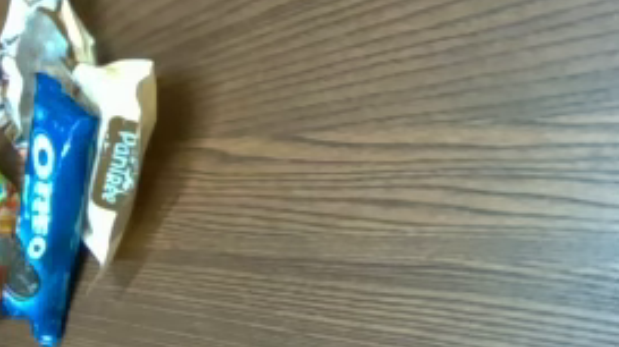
Q: Is the spot at pixel (377,327) or is the spot at pixel (121,318) the farther one from the camera? Answer in a sentence.
A: Looking at the spot at pixel (377,327) and the spot at pixel (121,318), the one further back is the spot at pixel (121,318).
Q: Is the spot at pixel (463,257) or is the spot at pixel (37,159) the farther one from the camera? Answer in a sentence.
A: Looking at the spot at pixel (463,257) and the spot at pixel (37,159), the one further back is the spot at pixel (37,159).
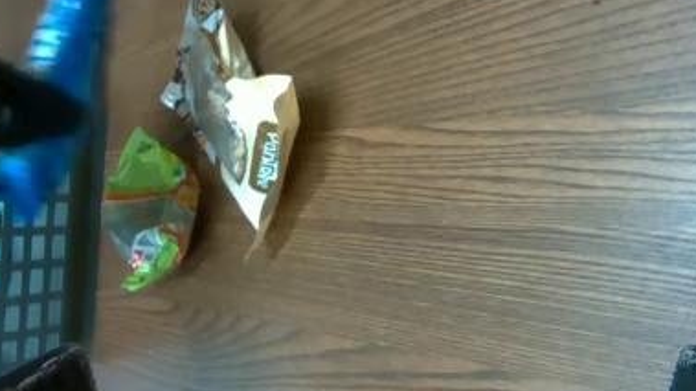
Q: Is the spot at pixel (671,252) or is the spot at pixel (134,212) the farther one from the camera? Answer in a sentence.
A: Looking at the spot at pixel (671,252) and the spot at pixel (134,212), the one further back is the spot at pixel (134,212).
Q: Is the spot at pixel (302,243) or is the spot at pixel (603,373) the farther one from the camera? Answer in a sentence.
A: Looking at the spot at pixel (302,243) and the spot at pixel (603,373), the one further back is the spot at pixel (302,243).
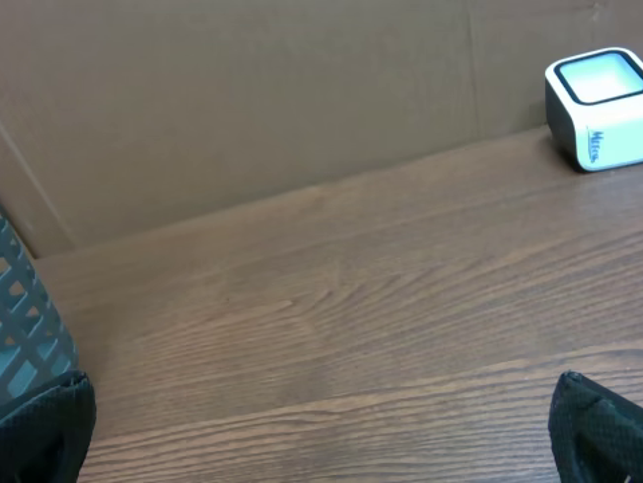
Q: Is the spot at pixel (356,77) or is the spot at pixel (239,277) the farther one from the camera? Answer in a sentence.
A: Looking at the spot at pixel (356,77) and the spot at pixel (239,277), the one further back is the spot at pixel (356,77).
Q: Is the spot at pixel (449,169) or is the spot at pixel (196,326) the farther one from the camera? Answer in a sentence.
A: Looking at the spot at pixel (449,169) and the spot at pixel (196,326), the one further back is the spot at pixel (449,169).
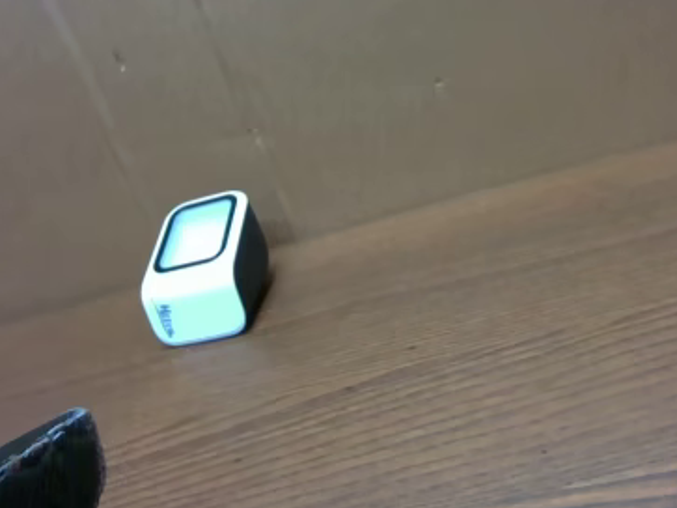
Q: Is the spot at pixel (215,211) or is the spot at pixel (351,366) the farther one from the camera? Answer in a sentence.
A: Looking at the spot at pixel (215,211) and the spot at pixel (351,366), the one further back is the spot at pixel (215,211).
Q: Is the spot at pixel (506,273) or is the spot at pixel (239,449) the farther one from the camera? Answer in a sentence.
A: Looking at the spot at pixel (506,273) and the spot at pixel (239,449), the one further back is the spot at pixel (506,273).
